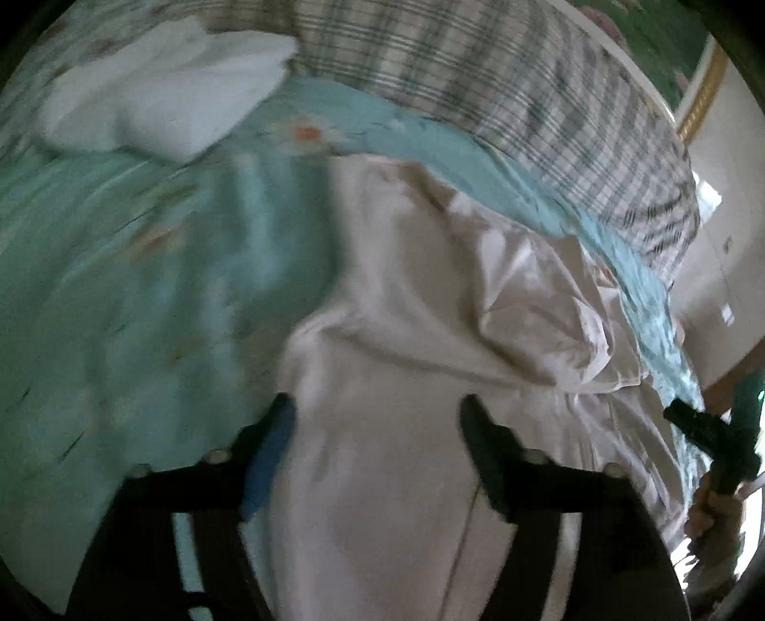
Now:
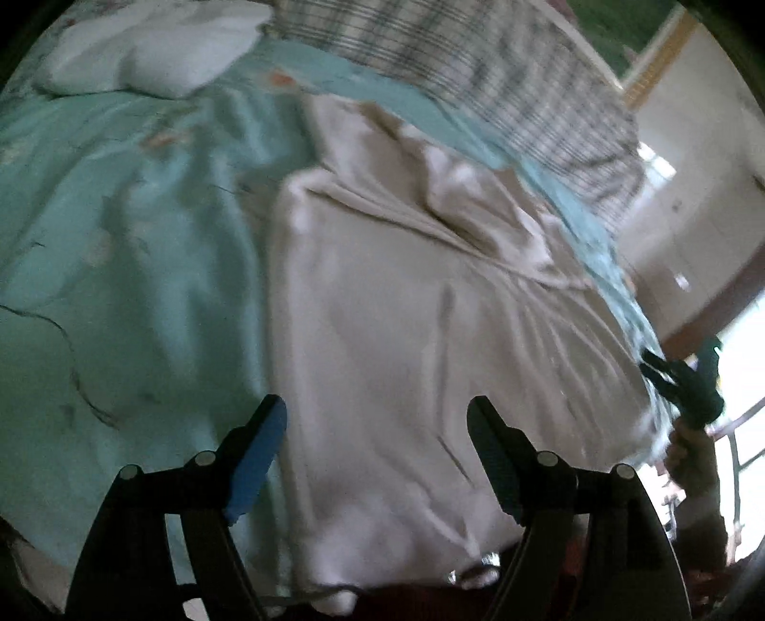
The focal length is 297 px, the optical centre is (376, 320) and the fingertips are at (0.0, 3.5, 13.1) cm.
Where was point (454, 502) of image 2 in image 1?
out of view
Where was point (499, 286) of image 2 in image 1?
[548, 421]
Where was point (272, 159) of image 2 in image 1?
[283, 273]
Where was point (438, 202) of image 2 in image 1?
[491, 323]
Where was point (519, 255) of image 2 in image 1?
[579, 380]
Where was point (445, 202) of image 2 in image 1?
[500, 319]
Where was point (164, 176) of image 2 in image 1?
[148, 309]
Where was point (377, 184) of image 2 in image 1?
[415, 304]
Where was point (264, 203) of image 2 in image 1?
[269, 352]
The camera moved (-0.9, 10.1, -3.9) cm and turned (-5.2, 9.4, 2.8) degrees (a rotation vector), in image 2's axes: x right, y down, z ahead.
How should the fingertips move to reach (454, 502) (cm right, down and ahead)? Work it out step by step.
Match in image 1: out of view, so can't triangulate
Estimated depth ≈ 14.9 cm
Right of the camera ≈ 4.7 cm
Down from the camera ≈ 11.0 cm
Offset = (right, down, depth) - fingertips = (4.7, 11.0, 14.9) - (0.0, 3.5, 13.1) = (4.7, 7.5, 1.8) cm
Would the fingertips close on that exact spot? no
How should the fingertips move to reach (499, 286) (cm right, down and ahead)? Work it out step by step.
Match in image 1: (548, 421)
Lens distortion: too large to triangulate
Estimated depth ≈ 29.5 cm
Right of the camera ≈ 13.1 cm
Down from the camera ≈ -3.6 cm
Offset = (right, down, depth) - fingertips = (13.1, -3.6, 29.5) - (0.0, 3.5, 13.1) = (13.1, -7.1, 16.4) cm
Would the fingertips close on that exact spot? no
